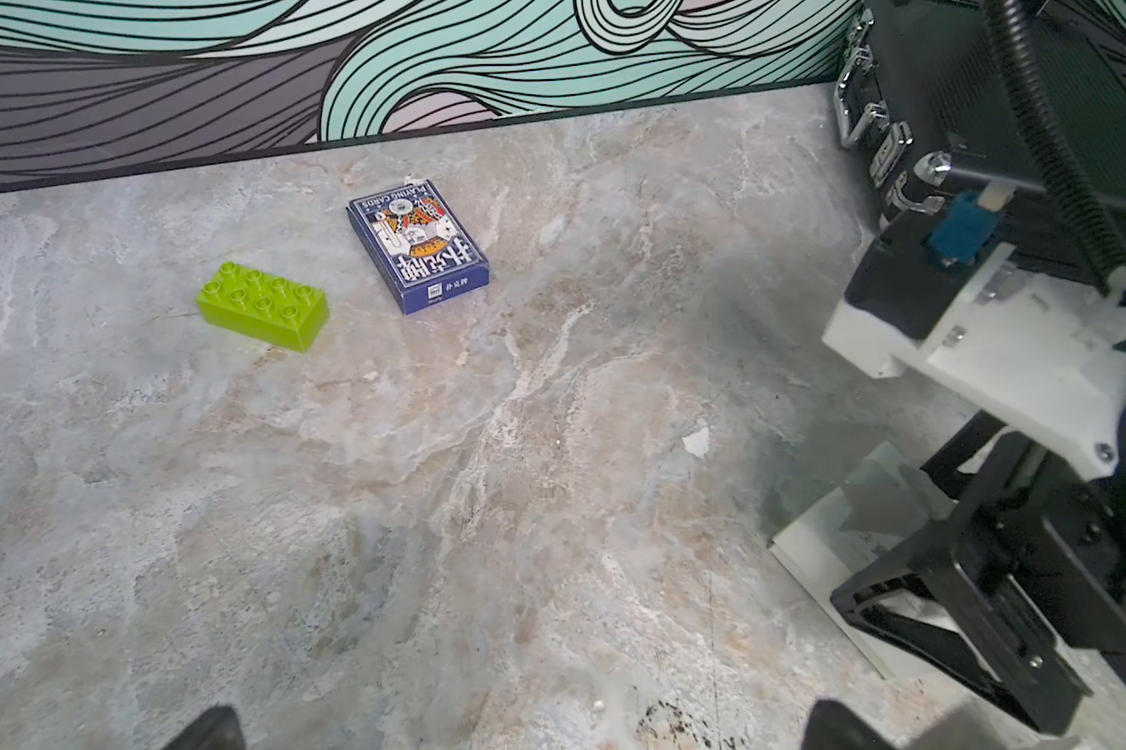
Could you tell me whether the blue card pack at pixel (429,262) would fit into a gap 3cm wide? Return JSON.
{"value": false}
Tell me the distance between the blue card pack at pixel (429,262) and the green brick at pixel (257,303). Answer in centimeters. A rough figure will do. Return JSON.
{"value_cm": 10}
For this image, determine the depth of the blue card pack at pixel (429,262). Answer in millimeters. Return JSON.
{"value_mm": 352}
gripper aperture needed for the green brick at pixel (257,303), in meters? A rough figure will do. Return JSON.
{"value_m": 0.04}
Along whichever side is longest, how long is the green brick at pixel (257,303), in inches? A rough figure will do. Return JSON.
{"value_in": 3}
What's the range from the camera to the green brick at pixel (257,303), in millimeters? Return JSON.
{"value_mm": 320}
